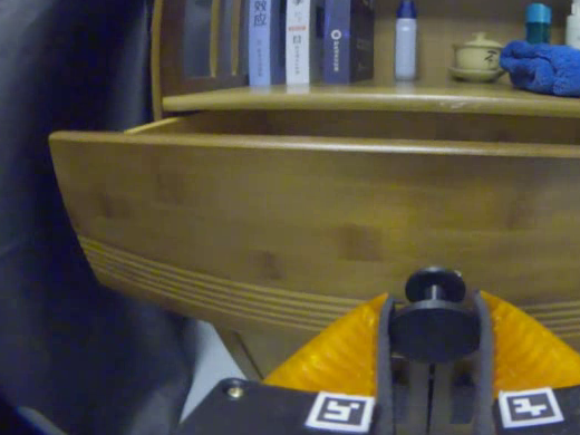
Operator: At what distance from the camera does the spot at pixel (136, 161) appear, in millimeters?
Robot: I'd estimate 198 millimeters.
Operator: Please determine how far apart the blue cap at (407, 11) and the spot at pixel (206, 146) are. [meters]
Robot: Just about 0.432 meters.
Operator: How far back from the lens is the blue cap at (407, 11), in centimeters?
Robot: Looks like 42.3 centimeters.
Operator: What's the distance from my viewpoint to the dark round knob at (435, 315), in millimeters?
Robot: 121 millimeters from the camera.
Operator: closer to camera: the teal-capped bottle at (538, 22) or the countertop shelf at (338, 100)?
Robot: The countertop shelf is closer.
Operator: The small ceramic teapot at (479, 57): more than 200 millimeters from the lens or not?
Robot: yes
